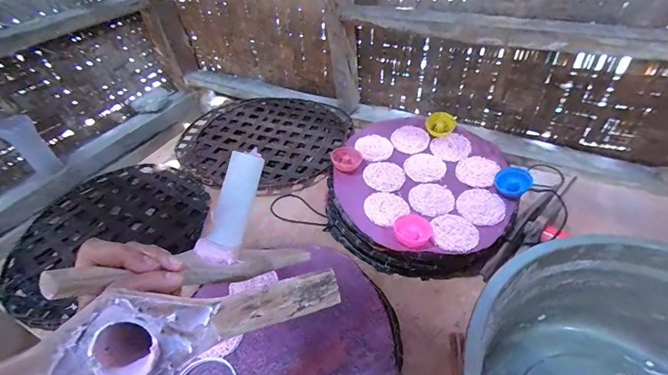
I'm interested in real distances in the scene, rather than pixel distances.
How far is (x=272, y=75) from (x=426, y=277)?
82.4 centimetres

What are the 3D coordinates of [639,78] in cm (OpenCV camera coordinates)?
(60.3, -21.5, 66.2)

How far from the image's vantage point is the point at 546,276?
44.7 centimetres

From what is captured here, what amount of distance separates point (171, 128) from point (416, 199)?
92.4 cm

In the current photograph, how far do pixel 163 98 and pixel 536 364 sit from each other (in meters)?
1.26

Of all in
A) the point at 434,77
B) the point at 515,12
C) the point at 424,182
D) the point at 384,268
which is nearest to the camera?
the point at 384,268

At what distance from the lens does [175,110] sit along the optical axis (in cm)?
120.3

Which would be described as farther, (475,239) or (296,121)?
(296,121)

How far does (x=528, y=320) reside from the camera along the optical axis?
50.2 cm

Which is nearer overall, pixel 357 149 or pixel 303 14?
pixel 357 149

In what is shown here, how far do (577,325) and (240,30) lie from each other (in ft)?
3.64

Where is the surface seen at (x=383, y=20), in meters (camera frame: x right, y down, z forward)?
(0.114, -0.382, 0.769)

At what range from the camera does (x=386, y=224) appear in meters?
0.57

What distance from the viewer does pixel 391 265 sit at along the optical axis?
57.6 centimetres

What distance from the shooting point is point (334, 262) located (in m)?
0.58

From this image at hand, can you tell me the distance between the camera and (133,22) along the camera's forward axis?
0.98 meters

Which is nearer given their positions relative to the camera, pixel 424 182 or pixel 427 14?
pixel 424 182

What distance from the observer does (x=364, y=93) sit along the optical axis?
100.7cm

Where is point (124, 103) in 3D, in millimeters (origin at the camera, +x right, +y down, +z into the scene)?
(-678, -272, 1083)

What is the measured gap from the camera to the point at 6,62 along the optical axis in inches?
32.29

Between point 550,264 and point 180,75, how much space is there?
124.1 centimetres

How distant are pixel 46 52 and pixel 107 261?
96.0 centimetres

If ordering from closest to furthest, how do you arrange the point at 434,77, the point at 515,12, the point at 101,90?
the point at 515,12
the point at 434,77
the point at 101,90
